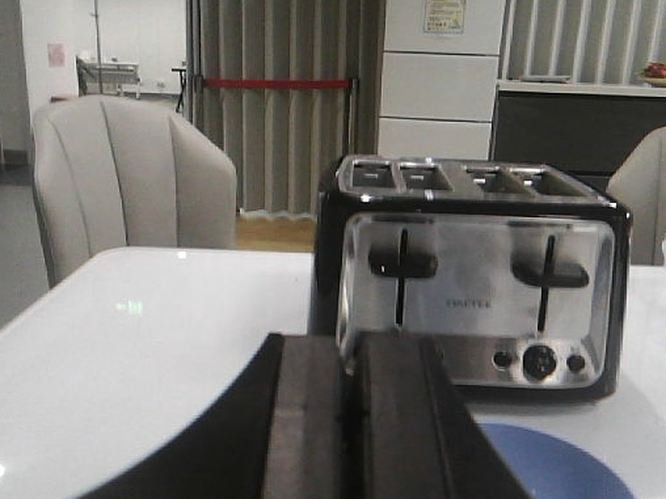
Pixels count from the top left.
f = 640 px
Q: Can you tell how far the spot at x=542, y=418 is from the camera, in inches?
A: 20.9
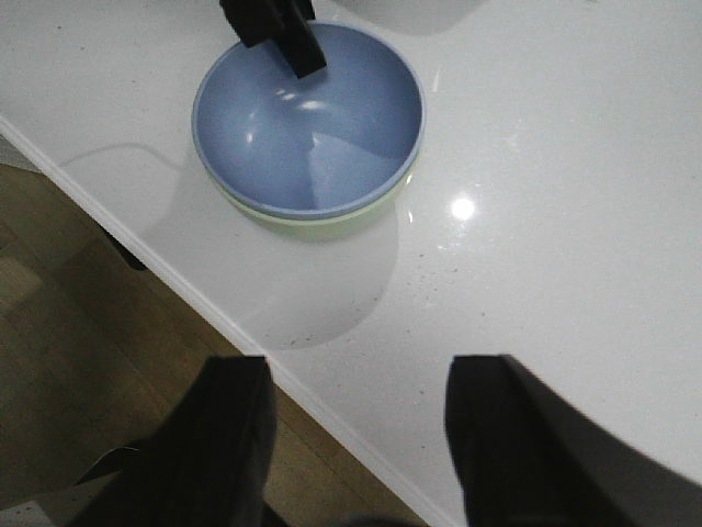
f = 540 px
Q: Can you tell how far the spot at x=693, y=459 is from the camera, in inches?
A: 11.2
